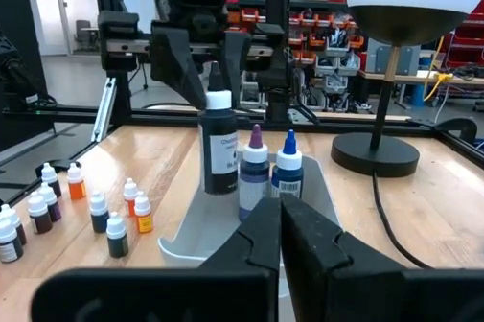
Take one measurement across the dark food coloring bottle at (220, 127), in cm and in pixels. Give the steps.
Physical span ≈ 3.3 cm
Endpoints: (199, 128), (236, 127)
Span in the image = √((236 − 199)² + (128 − 127)²) = 37 px
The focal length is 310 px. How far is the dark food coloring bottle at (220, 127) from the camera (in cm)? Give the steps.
Distance = focal length × physical span / span in the image = 310 × 3.3 / 37 = 27.6 cm
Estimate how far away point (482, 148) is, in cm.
246.6
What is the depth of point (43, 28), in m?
3.940
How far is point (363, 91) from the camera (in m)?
2.300
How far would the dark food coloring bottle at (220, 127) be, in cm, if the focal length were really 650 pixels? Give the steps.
Distance = focal length × physical span / span in the image = 650 × 3.3 / 37 = 58.0 cm
